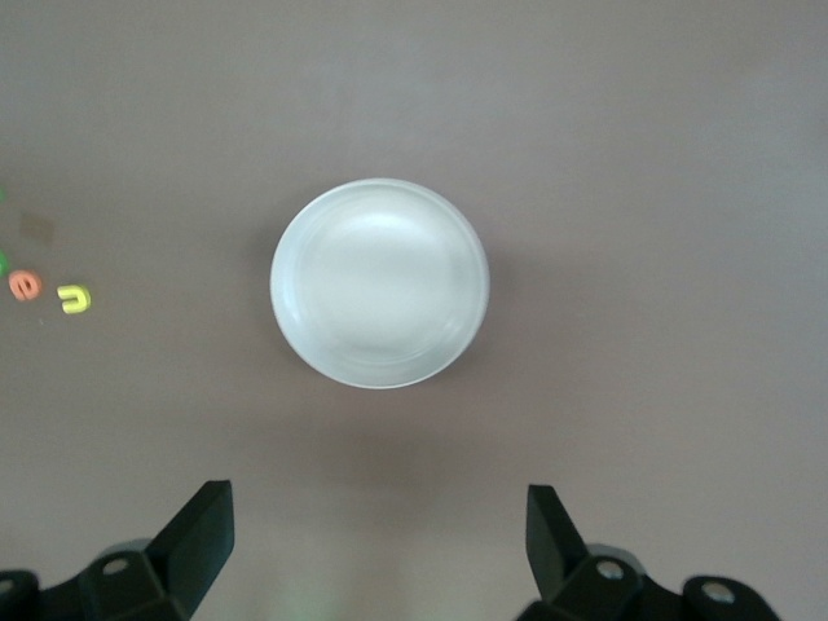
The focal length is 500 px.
**Question:** Give the depth of the beige plate relative to the camera. Round it. Don't use digits.
**Answer:** forty-eight centimetres

**Question:** Please check if the beige plate's width goes beyond 10 centimetres.
**Answer:** yes

